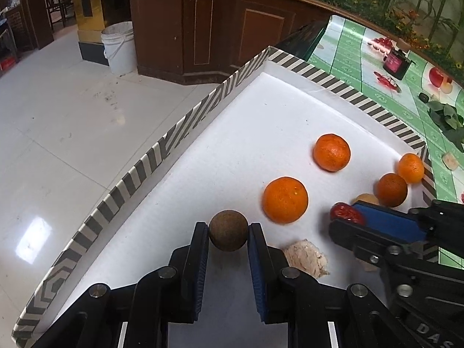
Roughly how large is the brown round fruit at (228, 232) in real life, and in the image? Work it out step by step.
Physical size ≈ 2.2 cm
Edge pixels: (228, 210), (228, 251)
Size in pixels = 251 − 210 = 41 px
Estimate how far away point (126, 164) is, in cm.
107.8
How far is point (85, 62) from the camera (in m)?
1.660
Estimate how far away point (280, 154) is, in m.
0.183
